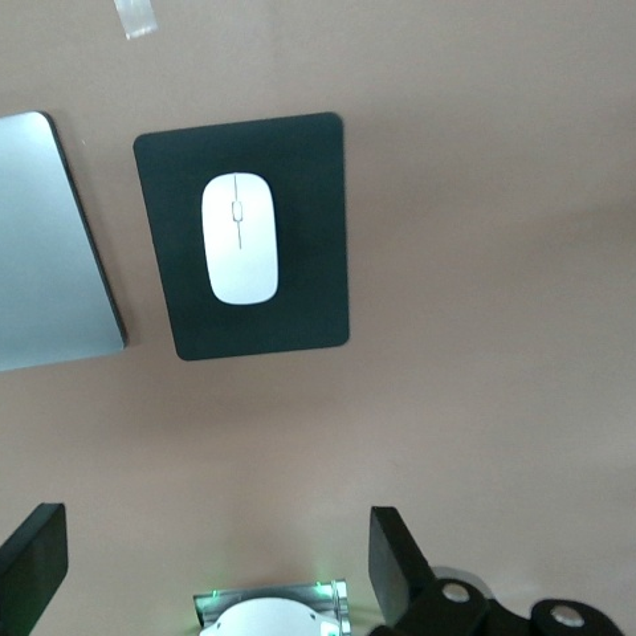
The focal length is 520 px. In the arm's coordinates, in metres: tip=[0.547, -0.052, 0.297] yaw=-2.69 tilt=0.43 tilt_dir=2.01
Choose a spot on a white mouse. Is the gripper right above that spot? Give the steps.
White mouse: pixel (237, 206)
Spot straight below the gripper: (239, 225)
Error right in the image: about -0.002 m
Error up in the image: about 0.015 m
Image right, in the arm's axes = (cos(yaw), sin(yaw)) = (cos(-2.69), sin(-2.69)) = (-0.900, -0.436)
Image up, in the arm's axes = (-sin(yaw), cos(yaw)) = (0.436, -0.900)
Move = error right * image right + error up * image up = -0.002 * (-0.900, -0.436) + 0.015 * (0.436, -0.900) = (0.008, -0.013) m
Target = tip + move = (0.547, -0.052) + (0.008, -0.013) = (0.555, -0.065) m
Length of the move = sqrt(0.008^2 + (-0.013)^2) = 0.015 m
Lined up (within 0.02 m)? 0.015 < 0.02, so yes
